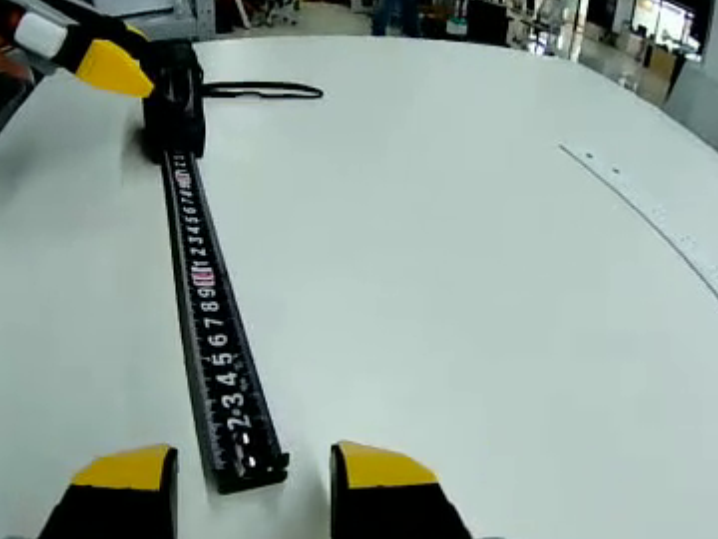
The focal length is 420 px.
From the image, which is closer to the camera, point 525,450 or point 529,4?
point 525,450

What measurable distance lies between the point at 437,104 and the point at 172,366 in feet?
1.277

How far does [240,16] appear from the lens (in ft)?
12.435

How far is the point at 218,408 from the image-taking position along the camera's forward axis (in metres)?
0.139

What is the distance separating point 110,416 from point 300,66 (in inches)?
18.62

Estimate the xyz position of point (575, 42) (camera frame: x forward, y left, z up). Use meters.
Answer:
(4.808, -3.282, 3.041)

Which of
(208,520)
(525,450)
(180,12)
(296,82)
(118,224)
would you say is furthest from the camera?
(180,12)

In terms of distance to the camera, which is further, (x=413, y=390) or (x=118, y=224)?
(x=118, y=224)

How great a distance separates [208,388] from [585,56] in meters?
6.182

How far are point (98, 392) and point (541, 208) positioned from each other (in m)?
0.307

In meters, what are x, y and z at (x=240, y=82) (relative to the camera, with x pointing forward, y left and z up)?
(0.388, 0.115, 0.192)

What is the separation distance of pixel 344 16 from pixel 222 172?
212.35 inches

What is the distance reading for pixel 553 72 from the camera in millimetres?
707

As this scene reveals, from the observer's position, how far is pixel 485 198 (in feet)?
0.972

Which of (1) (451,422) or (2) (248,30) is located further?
(2) (248,30)

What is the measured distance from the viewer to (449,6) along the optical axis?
448.5cm

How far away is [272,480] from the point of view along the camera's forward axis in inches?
5.16

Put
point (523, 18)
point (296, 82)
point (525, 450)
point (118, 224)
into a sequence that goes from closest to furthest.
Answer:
point (525, 450) → point (118, 224) → point (296, 82) → point (523, 18)

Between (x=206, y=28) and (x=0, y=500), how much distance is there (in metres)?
1.127

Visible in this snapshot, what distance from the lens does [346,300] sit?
0.676 feet

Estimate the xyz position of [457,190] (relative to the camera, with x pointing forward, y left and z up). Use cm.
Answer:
(29.8, -7.3, 5.6)

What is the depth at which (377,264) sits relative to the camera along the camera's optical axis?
0.228 meters

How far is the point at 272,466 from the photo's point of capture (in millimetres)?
128
